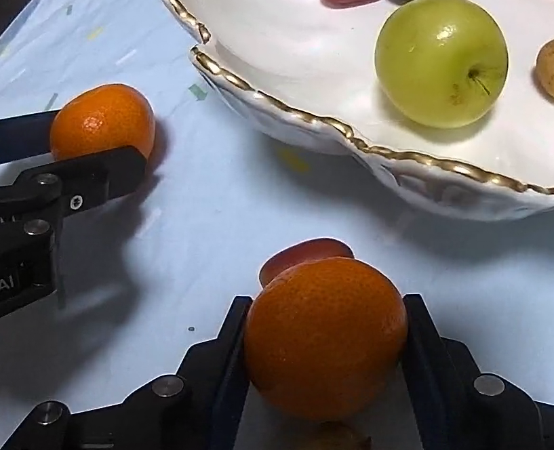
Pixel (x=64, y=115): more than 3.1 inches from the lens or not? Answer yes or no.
yes

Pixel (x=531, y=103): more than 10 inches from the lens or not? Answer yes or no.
no

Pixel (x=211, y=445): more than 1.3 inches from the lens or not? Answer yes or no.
yes

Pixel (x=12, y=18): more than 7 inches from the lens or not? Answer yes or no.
yes

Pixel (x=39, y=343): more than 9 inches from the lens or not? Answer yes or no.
no

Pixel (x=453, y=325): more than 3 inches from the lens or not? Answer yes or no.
yes

